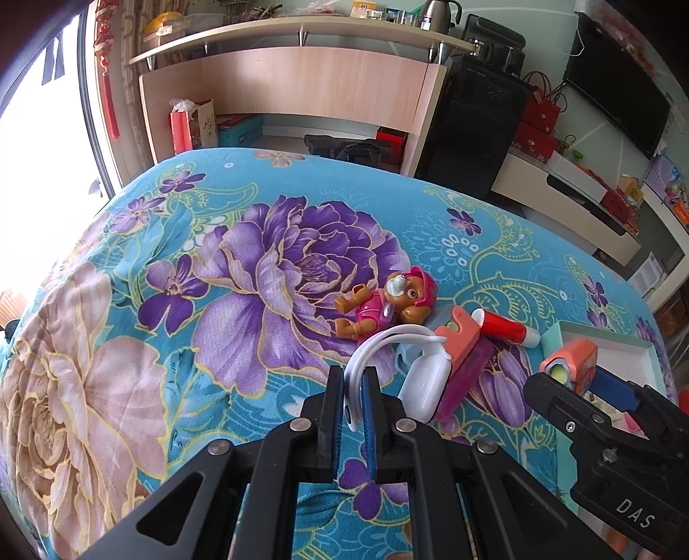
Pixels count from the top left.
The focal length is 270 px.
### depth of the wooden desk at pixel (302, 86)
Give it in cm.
96.7

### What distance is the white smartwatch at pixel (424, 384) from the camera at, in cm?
12.4

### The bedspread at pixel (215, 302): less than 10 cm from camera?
No.

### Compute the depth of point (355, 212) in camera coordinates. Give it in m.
0.270

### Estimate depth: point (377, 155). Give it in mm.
900

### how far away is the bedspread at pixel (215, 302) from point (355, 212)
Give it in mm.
168

